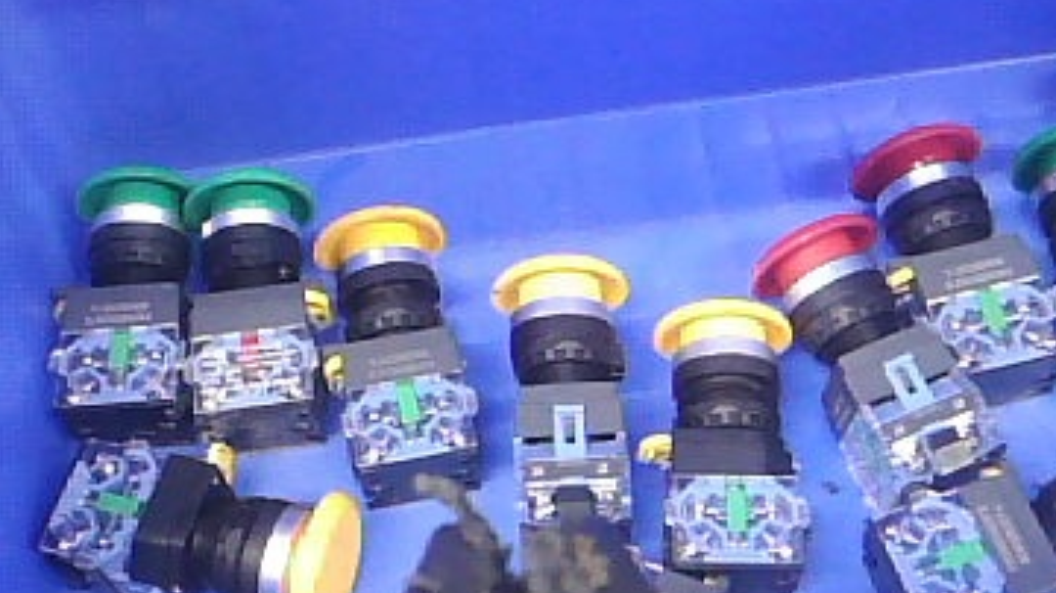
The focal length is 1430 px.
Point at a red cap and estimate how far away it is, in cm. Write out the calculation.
Position in the image: (946, 142)
Edges: (851, 180), (977, 132)
Size in pixels = √((977 - 851)² + (180 - 132)²) = 135 px
Real size ≈ 3.7 cm
Depth = focal length · real size / size in pixels = 1430 · 3.7 / 135 = 39.2 cm
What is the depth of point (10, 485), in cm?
36.1
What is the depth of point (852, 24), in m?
0.440
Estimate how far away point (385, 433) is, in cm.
38.1
